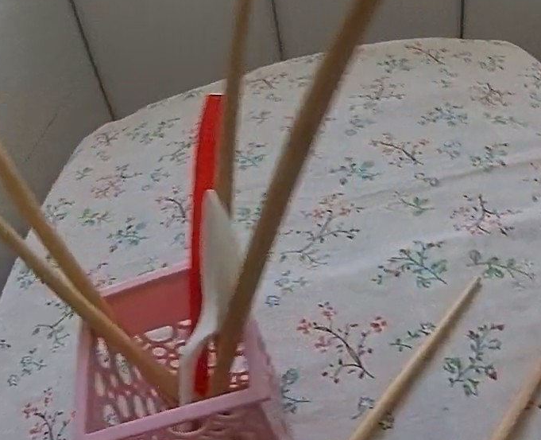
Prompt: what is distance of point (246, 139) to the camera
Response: 50.0 cm.

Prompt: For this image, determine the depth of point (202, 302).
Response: 20.9 cm.

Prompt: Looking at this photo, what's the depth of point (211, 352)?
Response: 19.4 cm.

